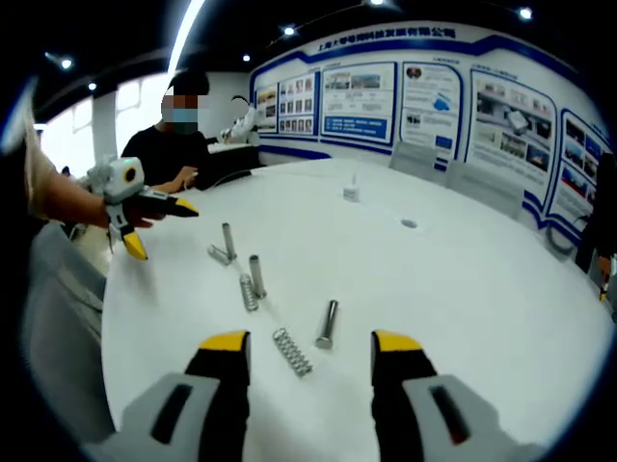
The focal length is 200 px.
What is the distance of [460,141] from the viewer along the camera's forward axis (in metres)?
1.38

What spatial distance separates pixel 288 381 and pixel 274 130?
167.77 inches

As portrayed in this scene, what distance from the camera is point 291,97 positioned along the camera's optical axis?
2.94 meters

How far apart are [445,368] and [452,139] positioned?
2084mm

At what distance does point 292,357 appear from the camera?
169mm

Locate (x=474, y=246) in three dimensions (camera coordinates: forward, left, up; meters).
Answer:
(0.350, -0.367, -0.021)

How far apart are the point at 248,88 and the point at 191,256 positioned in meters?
5.13

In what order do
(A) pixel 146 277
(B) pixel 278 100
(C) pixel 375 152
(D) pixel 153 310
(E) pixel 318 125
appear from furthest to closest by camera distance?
(B) pixel 278 100 → (E) pixel 318 125 → (C) pixel 375 152 → (A) pixel 146 277 → (D) pixel 153 310

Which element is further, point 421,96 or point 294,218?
point 421,96

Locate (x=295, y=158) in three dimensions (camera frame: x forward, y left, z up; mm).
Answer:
(3448, 296, 1429)

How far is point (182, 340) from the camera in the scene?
6.60 inches

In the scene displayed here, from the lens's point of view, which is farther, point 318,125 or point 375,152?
point 318,125

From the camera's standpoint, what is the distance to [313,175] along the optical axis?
74.9 cm

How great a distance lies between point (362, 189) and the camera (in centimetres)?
62.4

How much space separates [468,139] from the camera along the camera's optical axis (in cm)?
131.2

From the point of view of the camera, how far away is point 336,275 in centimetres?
27.6

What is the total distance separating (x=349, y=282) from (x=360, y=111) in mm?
2529

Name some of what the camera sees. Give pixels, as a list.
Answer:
- seated person (178, 135)
